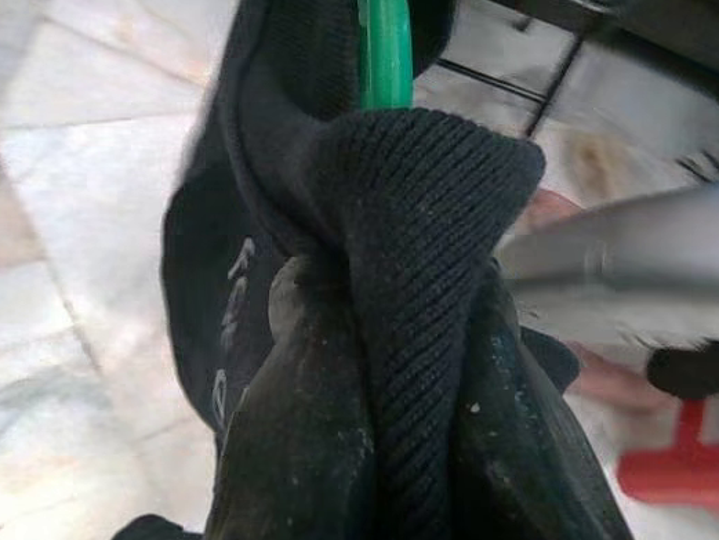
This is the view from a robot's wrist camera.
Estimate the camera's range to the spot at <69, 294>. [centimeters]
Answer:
76.2
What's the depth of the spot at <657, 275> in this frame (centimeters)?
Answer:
33.3
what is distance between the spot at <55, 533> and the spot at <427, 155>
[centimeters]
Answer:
80.5
